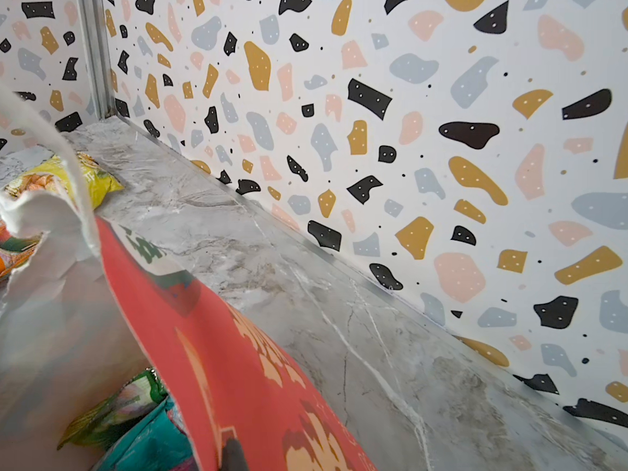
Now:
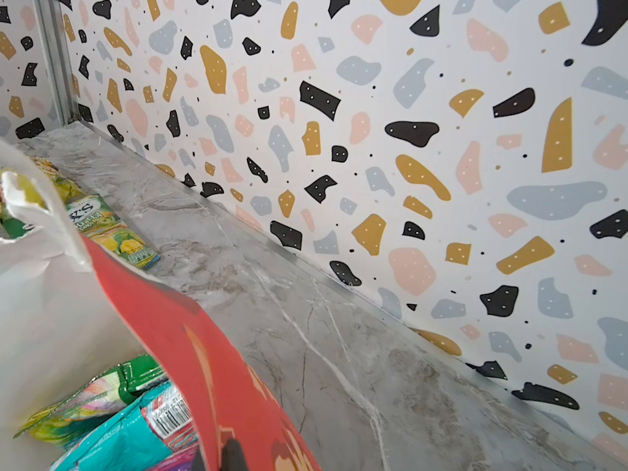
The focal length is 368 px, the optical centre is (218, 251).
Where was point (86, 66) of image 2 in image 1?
[125, 62]
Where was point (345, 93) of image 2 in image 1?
[397, 92]
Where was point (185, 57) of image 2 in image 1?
[228, 53]
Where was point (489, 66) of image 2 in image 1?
[561, 65]
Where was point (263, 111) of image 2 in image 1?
[307, 108]
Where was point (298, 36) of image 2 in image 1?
[349, 33]
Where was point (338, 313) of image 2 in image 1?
[379, 317]
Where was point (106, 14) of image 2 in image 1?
[149, 9]
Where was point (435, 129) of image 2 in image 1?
[495, 130]
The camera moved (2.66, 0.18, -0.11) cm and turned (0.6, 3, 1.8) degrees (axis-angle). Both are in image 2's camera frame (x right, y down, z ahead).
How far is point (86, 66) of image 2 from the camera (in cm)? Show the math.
In image 1: (125, 62)
Lens distortion: small, but non-square pixels can throw off triangulation
Estimated depth ≈ 68.7 cm
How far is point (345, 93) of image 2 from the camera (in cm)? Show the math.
In image 1: (397, 92)
Lens distortion: small, but non-square pixels can throw off triangulation
Estimated depth ≈ 41.1 cm
